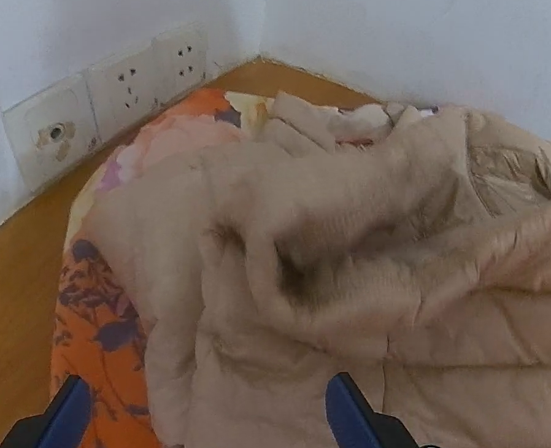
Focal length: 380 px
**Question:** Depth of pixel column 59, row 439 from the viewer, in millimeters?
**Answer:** 70 mm.

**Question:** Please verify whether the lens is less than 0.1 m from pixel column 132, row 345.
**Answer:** No.

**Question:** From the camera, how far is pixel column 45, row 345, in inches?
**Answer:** 8.6 in.

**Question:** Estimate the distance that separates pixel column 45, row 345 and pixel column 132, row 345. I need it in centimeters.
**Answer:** 6.9 cm.

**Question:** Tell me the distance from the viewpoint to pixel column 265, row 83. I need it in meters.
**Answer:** 0.500 m.

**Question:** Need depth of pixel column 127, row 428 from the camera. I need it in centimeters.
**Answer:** 18.3 cm.

